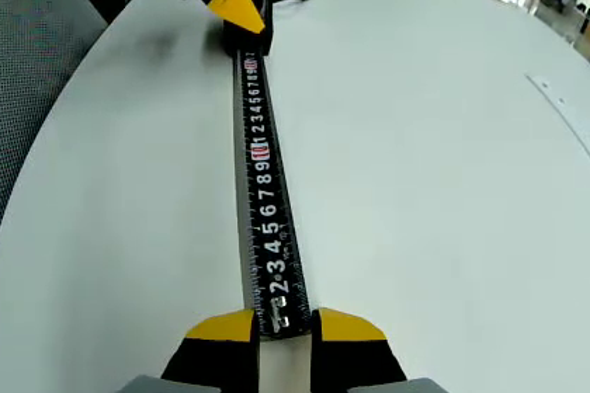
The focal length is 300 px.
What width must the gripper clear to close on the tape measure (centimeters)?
2.5

